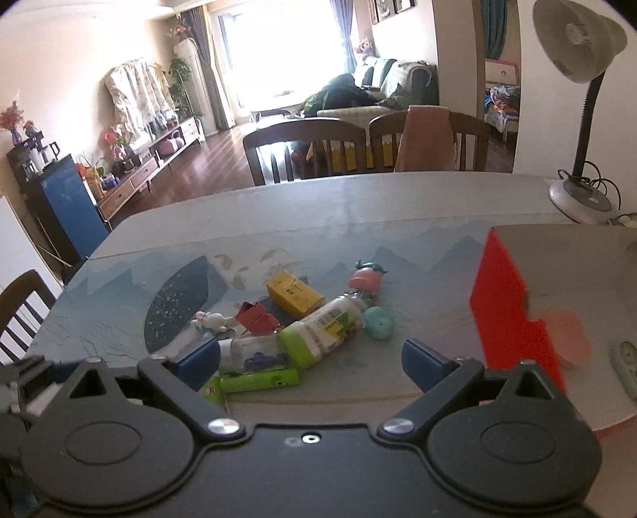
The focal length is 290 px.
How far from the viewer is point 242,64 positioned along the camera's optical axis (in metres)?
3.698

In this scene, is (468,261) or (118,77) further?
(118,77)

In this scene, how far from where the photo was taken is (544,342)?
0.471ft

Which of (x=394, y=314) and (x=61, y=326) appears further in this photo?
(x=61, y=326)

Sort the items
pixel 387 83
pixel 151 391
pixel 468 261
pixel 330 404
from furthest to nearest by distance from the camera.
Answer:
pixel 387 83 > pixel 468 261 > pixel 330 404 > pixel 151 391

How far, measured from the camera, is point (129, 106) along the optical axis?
249.7cm

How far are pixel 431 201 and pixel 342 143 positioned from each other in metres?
0.546

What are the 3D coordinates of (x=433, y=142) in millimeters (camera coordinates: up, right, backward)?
(435, 406, -870)

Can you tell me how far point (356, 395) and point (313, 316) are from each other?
8.5 centimetres

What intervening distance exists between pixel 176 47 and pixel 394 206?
4744 millimetres

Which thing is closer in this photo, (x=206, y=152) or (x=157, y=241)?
(x=157, y=241)

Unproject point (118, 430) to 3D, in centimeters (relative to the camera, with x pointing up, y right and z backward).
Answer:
(-3.3, -4.0, -4.5)

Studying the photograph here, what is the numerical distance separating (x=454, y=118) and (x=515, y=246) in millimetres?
807

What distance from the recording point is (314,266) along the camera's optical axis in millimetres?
392

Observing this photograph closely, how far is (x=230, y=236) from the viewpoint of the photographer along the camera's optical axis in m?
0.481

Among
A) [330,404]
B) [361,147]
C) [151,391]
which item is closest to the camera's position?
[151,391]

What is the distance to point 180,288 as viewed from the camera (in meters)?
0.404

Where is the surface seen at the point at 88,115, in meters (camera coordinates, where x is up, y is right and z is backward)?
(1.583, -2.259, -2.026)

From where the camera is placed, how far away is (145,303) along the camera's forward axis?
1.285 feet

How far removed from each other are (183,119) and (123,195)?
76.23 inches

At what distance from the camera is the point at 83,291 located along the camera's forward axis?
0.444m

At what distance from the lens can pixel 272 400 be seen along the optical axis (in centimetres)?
26.0

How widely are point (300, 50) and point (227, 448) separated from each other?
15.985 feet
